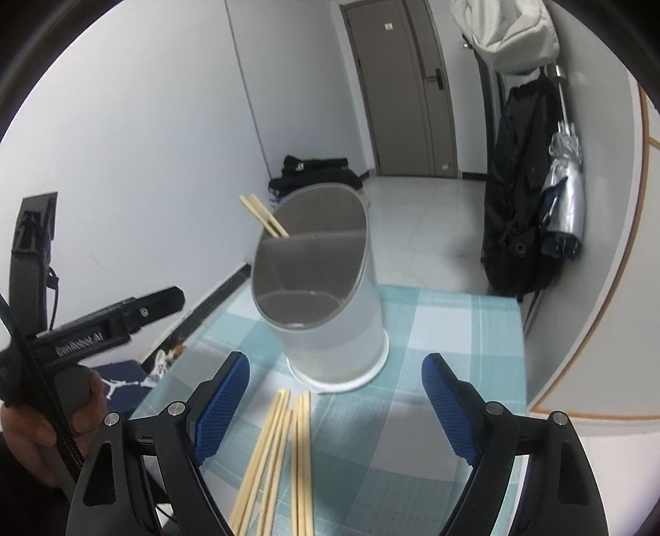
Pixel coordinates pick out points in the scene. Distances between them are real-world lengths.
What's the spatial distance between the spot at pixel 341,104 and the spot at pixel 354,289?
~2340 millimetres
how far past the spot at pixel 265,74 is the spot at pixel 341,104, depth-wise
~779 millimetres
Which of the spot at pixel 144,149 or the spot at pixel 373,161 is the shorter distance from the camera?
the spot at pixel 144,149
The spot at pixel 207,294 is how far from the spot at pixel 373,161?
~2134 millimetres
Say the depth of the spot at pixel 207,294.
~1115 millimetres
Which has the larger distance to the camera, the spot at pixel 415,290 or the spot at pixel 354,289?
the spot at pixel 415,290
